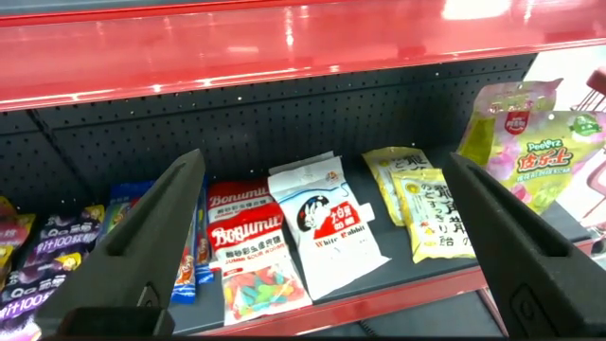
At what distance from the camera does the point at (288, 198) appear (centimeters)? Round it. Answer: In camera coordinates, the point at (288, 198) has a depth of 54 cm.
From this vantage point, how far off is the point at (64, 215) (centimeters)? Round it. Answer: Looking through the camera, the point at (64, 215) is about 56 cm away.
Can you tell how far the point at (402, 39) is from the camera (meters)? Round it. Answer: From where the picture was taken, the point at (402, 39) is about 0.17 m away.
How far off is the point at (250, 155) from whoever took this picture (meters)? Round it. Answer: The range from the camera to the point at (250, 155) is 0.62 m.
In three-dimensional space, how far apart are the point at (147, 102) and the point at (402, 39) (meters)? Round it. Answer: The estimated distance from the point at (402, 39) to the point at (147, 102) is 0.46 m.
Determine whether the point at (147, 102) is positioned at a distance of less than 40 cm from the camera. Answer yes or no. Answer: no
